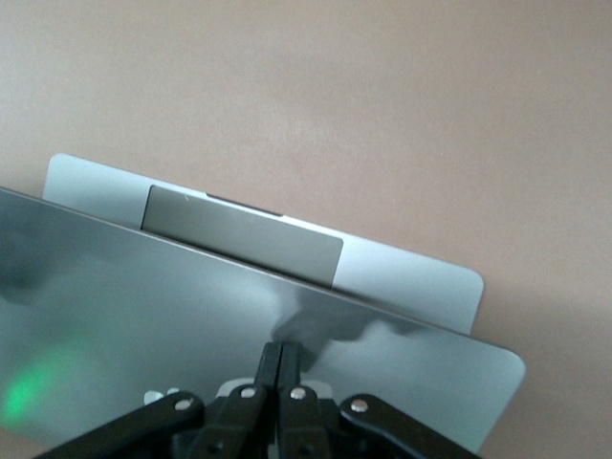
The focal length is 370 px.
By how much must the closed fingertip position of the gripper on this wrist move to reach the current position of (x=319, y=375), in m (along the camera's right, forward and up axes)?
(0.016, 0.007, -0.007)

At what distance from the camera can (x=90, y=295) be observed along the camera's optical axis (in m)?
0.187

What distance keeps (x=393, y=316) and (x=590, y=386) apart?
0.142 m

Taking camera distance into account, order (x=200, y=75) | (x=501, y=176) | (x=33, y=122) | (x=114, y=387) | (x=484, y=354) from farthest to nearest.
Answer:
1. (x=33, y=122)
2. (x=200, y=75)
3. (x=501, y=176)
4. (x=114, y=387)
5. (x=484, y=354)

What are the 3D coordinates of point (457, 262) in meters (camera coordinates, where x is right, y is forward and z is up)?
(0.089, 0.221, -0.019)

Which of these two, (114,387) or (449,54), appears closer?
(114,387)

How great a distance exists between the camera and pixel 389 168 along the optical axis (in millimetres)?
227

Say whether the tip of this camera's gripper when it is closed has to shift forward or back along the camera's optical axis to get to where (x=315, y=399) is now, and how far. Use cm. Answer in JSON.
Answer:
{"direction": "back", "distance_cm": 5.0}

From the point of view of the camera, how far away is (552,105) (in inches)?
8.28

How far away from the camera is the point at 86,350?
190 millimetres

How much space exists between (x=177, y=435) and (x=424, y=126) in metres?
0.201

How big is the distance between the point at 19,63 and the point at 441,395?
0.356 meters

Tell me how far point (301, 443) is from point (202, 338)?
0.341ft

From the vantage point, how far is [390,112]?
0.742 feet

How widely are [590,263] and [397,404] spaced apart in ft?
0.463

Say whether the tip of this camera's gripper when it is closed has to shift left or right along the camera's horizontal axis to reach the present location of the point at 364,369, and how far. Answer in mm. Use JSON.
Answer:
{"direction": "right", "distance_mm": 36}

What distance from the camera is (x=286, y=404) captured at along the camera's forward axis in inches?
4.39

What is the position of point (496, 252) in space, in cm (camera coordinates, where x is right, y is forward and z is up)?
(11.1, 21.7, -1.3)

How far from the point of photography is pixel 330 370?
0.557 ft

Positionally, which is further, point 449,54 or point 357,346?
point 449,54

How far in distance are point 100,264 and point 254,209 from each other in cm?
9.3

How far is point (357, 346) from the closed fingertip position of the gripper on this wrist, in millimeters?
34

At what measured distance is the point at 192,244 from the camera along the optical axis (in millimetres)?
244

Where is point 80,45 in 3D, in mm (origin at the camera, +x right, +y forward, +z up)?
(-164, 264, 134)

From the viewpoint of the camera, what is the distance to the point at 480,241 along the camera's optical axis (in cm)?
21.9

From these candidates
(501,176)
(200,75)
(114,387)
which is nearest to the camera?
(114,387)

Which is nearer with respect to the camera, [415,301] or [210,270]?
[210,270]
